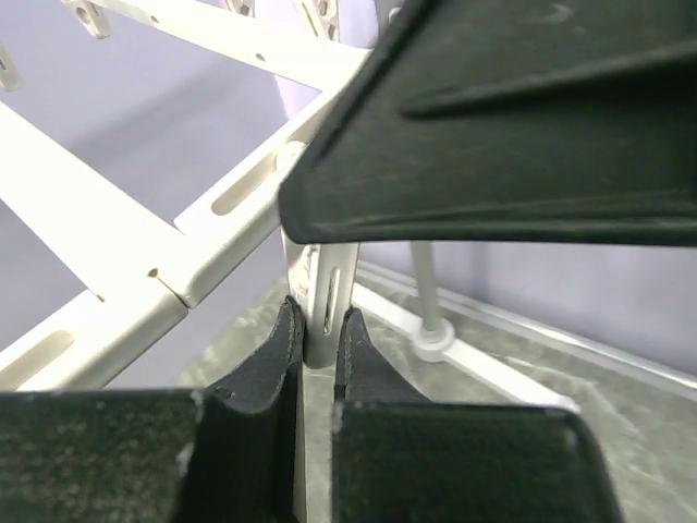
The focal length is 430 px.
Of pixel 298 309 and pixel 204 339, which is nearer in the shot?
pixel 298 309

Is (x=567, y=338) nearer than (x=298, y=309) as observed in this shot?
No

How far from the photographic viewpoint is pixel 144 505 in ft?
0.095

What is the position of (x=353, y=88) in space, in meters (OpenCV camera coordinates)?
(0.001, -0.031, 0.074)

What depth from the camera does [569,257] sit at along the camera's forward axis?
1.700ft

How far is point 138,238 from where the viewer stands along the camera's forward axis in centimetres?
10.0

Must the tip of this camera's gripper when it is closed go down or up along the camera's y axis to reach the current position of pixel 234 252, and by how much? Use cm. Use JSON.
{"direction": "up", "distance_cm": 2.0}

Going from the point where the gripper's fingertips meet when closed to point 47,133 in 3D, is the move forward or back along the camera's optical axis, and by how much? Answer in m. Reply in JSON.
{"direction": "forward", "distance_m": 0.275}

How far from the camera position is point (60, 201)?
0.113 m

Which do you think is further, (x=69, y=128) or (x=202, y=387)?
(x=202, y=387)

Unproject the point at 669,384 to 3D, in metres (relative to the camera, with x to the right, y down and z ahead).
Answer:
(0.374, 0.139, 0.490)

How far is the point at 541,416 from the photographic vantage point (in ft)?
0.108

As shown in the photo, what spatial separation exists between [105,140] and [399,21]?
495 millimetres

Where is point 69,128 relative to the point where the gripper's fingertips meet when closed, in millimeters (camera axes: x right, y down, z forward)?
(-282, -159, 287)

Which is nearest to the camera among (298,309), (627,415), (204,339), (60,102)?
(298,309)

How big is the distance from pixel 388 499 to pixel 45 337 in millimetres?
89

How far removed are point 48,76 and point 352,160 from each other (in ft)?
1.549

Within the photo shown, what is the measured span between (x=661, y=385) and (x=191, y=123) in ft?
2.137

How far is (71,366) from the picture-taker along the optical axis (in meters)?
0.083

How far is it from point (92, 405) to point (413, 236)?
5.5 centimetres

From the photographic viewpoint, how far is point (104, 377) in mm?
86

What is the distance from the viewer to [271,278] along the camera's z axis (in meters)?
0.738

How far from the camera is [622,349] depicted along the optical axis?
559 mm

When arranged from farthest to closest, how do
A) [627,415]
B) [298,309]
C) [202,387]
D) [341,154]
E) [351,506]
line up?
1. [202,387]
2. [627,415]
3. [298,309]
4. [341,154]
5. [351,506]

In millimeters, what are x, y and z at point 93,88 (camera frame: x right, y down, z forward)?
(-267, -184, 443)

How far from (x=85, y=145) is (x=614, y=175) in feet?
1.705

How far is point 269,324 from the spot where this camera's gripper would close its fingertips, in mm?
539
